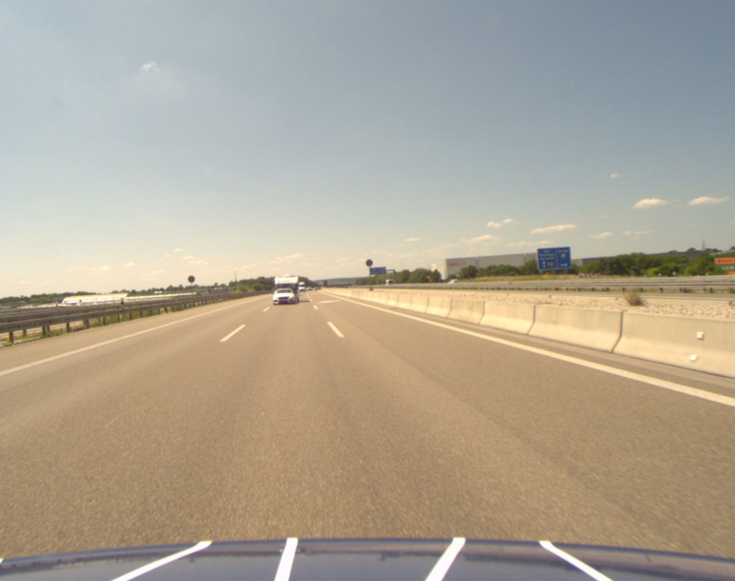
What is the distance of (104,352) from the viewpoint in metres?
12.8

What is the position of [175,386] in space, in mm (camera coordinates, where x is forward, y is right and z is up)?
(8072, -3359, -1649)

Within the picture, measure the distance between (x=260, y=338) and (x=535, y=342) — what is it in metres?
7.94

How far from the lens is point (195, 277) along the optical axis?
49.5 m

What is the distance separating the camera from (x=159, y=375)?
907 cm

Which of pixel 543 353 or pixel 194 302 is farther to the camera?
pixel 194 302

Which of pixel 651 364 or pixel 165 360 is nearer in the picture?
pixel 651 364

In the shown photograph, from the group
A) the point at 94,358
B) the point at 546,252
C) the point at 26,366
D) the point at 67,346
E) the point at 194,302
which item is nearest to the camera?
the point at 26,366

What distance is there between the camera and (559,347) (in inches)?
477

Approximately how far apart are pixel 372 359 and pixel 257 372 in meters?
2.60

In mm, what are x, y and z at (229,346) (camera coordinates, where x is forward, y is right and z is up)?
(13608, -4027, -1586)

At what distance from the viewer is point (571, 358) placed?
34.4 feet

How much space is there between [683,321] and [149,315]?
28304 mm

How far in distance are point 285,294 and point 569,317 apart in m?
31.9

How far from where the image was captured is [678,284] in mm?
35473

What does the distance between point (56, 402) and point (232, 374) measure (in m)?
3.08

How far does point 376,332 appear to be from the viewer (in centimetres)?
1665

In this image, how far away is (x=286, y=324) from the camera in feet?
68.4

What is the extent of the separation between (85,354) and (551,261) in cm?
7717

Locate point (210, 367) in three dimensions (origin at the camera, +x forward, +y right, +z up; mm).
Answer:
(9907, -3354, -1618)

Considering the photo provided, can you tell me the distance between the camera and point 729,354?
311 inches

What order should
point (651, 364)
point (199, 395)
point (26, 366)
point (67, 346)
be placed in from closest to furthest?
1. point (199, 395)
2. point (651, 364)
3. point (26, 366)
4. point (67, 346)

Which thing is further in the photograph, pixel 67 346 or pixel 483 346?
pixel 67 346
